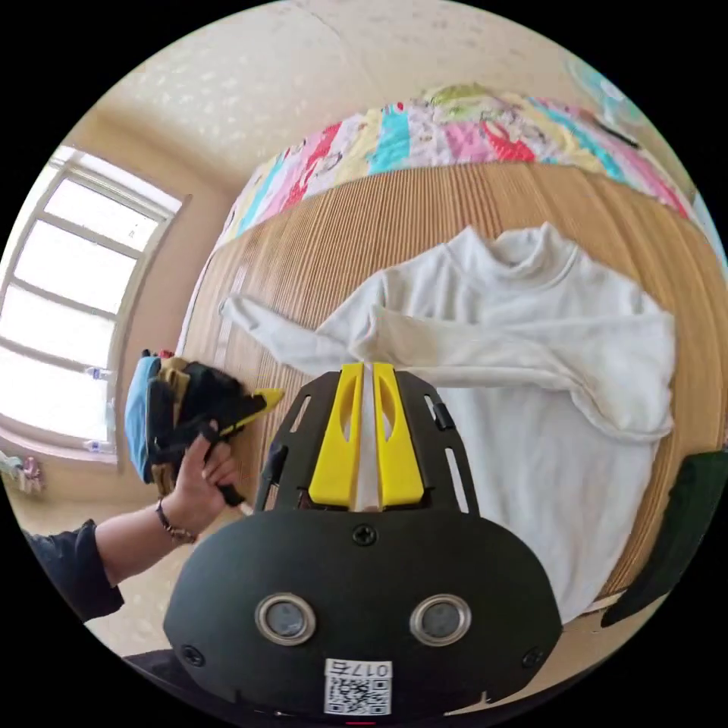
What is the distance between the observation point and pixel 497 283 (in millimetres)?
273

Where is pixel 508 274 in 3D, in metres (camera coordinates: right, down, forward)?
(0.214, -0.144, 0.255)

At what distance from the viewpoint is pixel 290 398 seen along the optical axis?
421 mm

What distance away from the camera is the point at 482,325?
0.901ft

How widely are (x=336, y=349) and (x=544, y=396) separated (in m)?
0.343

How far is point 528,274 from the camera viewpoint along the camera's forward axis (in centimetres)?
24.3

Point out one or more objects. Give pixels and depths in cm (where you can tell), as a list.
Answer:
- striped bamboo mat (333, 236)
- dark garment (682, 516)
- white long sleeve shirt (531, 394): 23.2 cm
- window (69, 304)
- colourful quilt (425, 128)

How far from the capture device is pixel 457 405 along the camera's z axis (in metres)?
0.278

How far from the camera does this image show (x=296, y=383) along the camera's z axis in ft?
1.394

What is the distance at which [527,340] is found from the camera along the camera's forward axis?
0.237 meters

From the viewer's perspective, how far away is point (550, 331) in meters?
0.224

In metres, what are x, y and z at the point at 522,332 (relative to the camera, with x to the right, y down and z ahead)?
(0.220, -0.054, 0.247)
